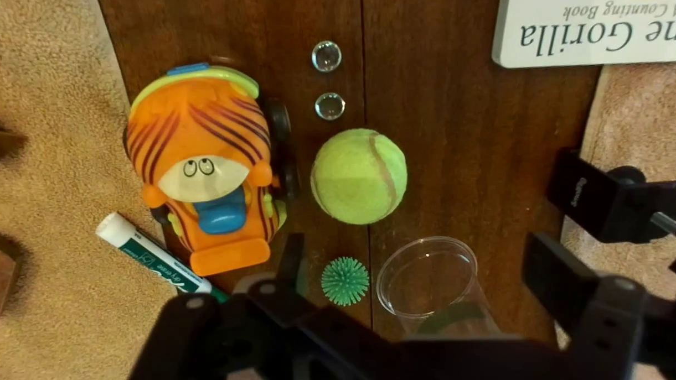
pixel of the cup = (x=455, y=315)
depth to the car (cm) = 21.1
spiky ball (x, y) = (x=345, y=281)
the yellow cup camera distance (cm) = can't see any yellow cup
